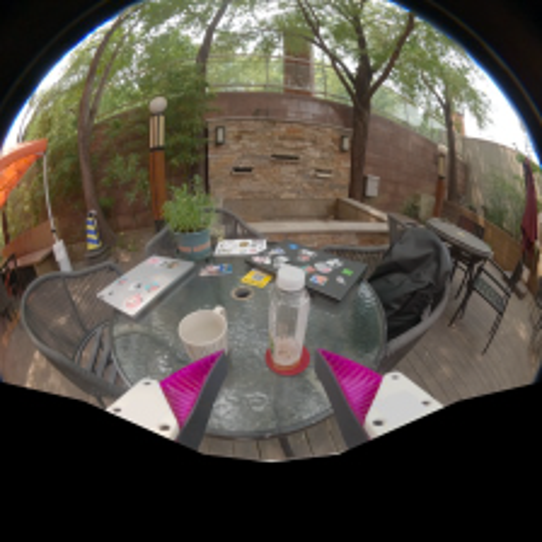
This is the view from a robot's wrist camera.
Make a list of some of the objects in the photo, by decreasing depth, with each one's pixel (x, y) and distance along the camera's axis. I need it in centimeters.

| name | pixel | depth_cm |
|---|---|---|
| black metal chair | [231, 223] | 129.2 |
| potted green plant | [189, 214] | 68.1 |
| yellow sticker | [255, 277] | 66.0 |
| black backpack | [410, 279] | 62.0 |
| silver laptop | [139, 286] | 55.6 |
| white mug | [202, 332] | 39.1 |
| red coaster | [303, 361] | 37.6 |
| clear plastic bottle | [289, 310] | 30.0 |

